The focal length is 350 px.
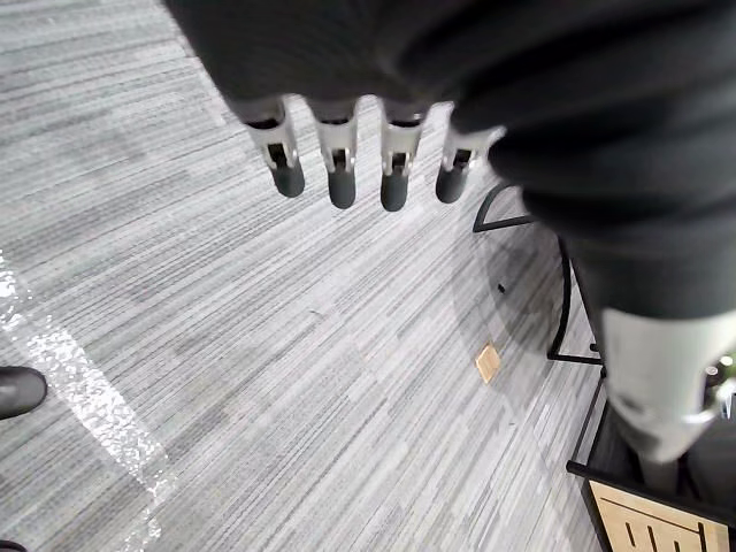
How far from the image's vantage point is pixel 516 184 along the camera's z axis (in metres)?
0.069

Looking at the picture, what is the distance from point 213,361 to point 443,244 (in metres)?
0.637

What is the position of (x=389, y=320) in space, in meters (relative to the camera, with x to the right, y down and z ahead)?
(0.027, 0.077, 0.801)

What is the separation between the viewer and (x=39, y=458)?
0.437 meters

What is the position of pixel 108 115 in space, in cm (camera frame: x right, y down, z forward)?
(-38.6, -24.6, 49.9)

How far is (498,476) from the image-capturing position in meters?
1.013

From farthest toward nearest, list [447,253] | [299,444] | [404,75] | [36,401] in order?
[447,253]
[299,444]
[36,401]
[404,75]

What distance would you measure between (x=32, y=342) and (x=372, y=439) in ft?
1.900

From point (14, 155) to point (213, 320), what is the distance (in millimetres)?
321

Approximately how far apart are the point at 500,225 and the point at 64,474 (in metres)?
1.045

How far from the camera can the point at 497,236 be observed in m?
1.134

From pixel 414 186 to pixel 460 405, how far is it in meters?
0.589

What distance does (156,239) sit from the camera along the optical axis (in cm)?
52.5

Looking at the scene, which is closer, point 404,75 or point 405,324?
point 404,75

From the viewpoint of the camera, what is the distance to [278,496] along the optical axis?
1.982 feet

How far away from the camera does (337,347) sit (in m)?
0.707

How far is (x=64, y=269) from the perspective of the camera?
46.2 centimetres

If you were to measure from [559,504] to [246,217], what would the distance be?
1381mm

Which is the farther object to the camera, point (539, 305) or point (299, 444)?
point (539, 305)

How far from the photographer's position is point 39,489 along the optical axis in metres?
0.434

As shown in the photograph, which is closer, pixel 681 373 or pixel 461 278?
pixel 681 373

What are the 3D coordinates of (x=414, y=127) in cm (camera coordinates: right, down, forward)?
(1.3, -5.7, 12.3)

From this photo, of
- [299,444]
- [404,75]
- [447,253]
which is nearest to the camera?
[404,75]
